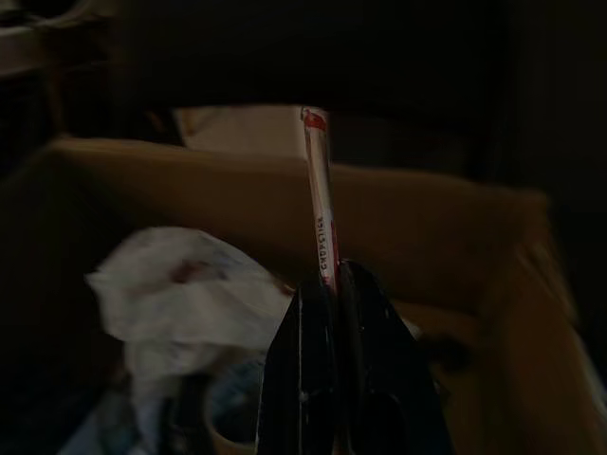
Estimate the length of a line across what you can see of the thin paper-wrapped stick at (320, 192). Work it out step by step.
Physical span ~ 4.7 cm
Endpoints: (313, 108), (328, 287)
Apparent span = sqrt((328 - 313)**2 + (287 - 108)**2) = 180 px
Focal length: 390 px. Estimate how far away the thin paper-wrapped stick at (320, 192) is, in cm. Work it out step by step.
Distance = focal length * physical span / apparent span = 390 * 4.7 / 180 = 10.2 cm
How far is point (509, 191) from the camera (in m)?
0.287
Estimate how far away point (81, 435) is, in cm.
34.3
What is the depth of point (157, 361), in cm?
31.0
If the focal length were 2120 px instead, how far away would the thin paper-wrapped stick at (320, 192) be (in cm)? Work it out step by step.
Distance = focal length * physical span / apparent span = 2120 * 4.7 / 180 = 55.4 cm
